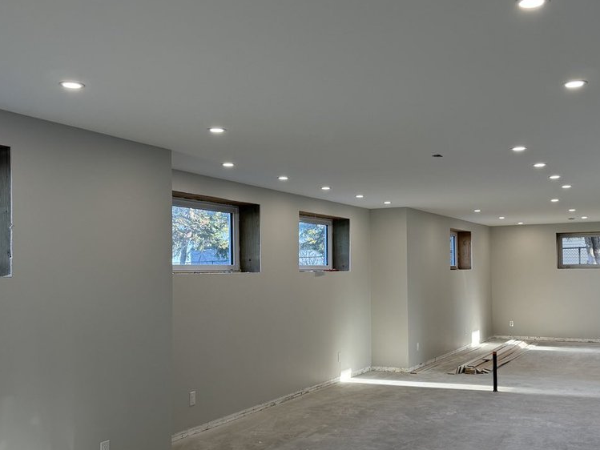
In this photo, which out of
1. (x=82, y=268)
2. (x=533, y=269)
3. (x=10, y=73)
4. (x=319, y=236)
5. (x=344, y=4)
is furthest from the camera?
(x=533, y=269)

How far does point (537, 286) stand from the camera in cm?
1231

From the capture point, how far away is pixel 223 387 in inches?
234

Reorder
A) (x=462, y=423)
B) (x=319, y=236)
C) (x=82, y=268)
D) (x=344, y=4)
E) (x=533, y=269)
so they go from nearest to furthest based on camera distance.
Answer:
(x=344, y=4)
(x=82, y=268)
(x=462, y=423)
(x=319, y=236)
(x=533, y=269)

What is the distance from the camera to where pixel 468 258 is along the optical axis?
37.9ft

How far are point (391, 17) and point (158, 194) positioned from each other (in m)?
2.76

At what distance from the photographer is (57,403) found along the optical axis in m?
3.69

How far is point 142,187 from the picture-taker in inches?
173

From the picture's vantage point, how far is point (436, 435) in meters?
5.30

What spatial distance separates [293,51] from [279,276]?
4514 mm

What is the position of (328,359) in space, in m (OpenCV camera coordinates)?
(0.37, 1.74, 7.75)

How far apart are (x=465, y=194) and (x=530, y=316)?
6.19 m

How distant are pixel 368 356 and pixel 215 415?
136 inches

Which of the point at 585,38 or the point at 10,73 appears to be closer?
the point at 585,38

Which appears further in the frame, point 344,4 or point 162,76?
point 162,76

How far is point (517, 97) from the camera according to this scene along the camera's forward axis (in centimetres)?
319

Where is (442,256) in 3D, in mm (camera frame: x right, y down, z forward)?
(2361, 527, 9912)

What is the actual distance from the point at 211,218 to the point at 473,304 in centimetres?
700

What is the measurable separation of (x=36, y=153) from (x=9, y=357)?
118cm

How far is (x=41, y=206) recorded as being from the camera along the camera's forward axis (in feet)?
12.1

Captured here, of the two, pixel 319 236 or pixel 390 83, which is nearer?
pixel 390 83

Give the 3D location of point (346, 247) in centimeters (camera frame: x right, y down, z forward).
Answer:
(65, 31, 836)

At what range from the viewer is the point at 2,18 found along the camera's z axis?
226cm
